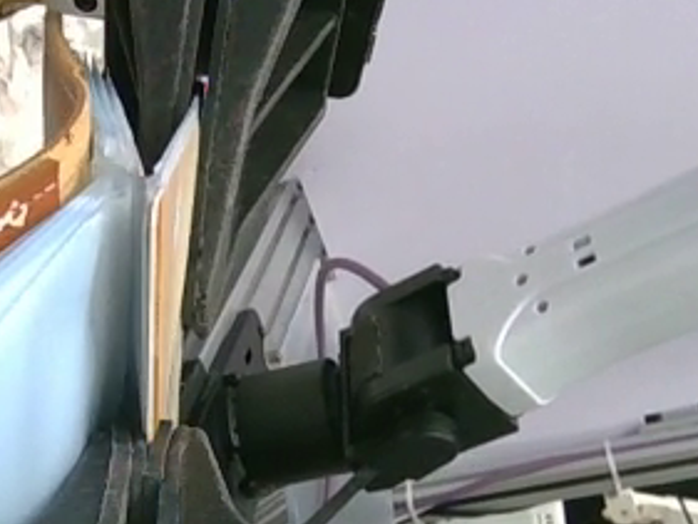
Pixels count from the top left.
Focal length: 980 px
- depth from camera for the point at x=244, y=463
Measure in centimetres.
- about 49.8 cm
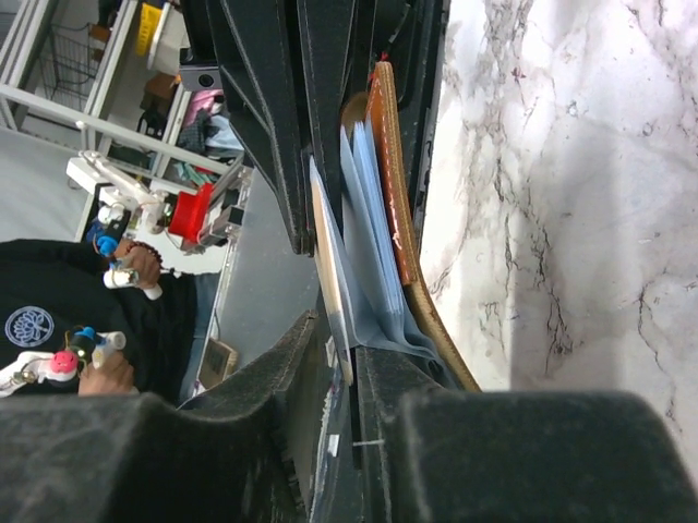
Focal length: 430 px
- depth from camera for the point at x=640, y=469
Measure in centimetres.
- about 3.0 cm
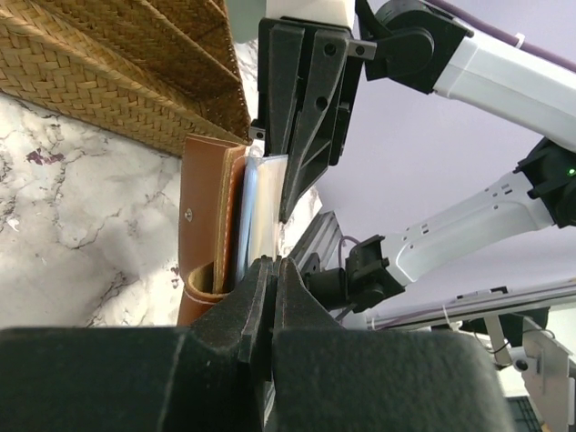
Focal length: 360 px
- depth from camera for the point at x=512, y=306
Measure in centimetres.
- about 75.2 cm
